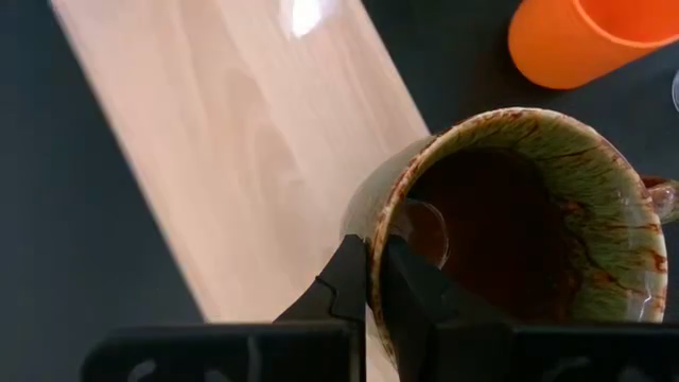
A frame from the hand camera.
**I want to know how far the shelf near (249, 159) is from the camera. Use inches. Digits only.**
9.9

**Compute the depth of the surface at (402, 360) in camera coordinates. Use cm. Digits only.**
7.8

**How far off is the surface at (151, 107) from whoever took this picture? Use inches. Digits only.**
9.9

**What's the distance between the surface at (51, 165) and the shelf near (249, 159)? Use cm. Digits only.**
14.7

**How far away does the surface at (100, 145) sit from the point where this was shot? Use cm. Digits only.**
25.2

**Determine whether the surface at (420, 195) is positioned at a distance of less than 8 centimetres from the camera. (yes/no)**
No

